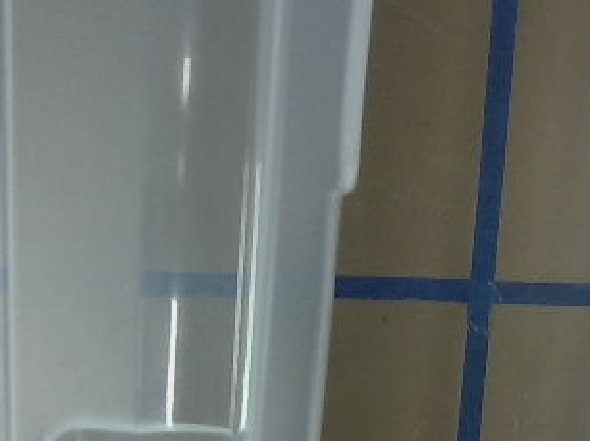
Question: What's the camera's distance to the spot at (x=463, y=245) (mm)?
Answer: That's 361mm.

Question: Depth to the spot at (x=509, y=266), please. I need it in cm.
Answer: Estimated at 36.3cm.

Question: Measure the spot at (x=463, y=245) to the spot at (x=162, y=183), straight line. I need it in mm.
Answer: My estimate is 122mm.

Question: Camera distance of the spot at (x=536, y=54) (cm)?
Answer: The camera is 34.5cm from the spot at (x=536, y=54).

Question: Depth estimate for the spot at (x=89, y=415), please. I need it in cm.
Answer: Depth: 37.8cm.

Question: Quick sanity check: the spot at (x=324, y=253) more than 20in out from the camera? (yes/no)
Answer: No.

